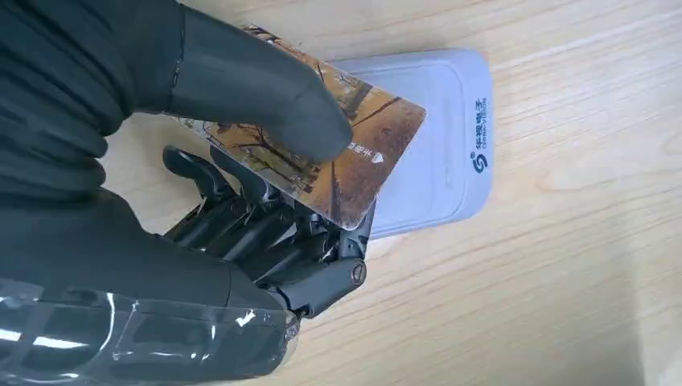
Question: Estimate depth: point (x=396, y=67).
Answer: 16.9 centimetres

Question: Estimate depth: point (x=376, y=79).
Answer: 16.9 centimetres

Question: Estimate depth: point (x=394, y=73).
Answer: 16.9 centimetres

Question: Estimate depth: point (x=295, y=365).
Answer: 22.7 centimetres

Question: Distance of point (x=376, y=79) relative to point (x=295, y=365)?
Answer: 18.4 centimetres

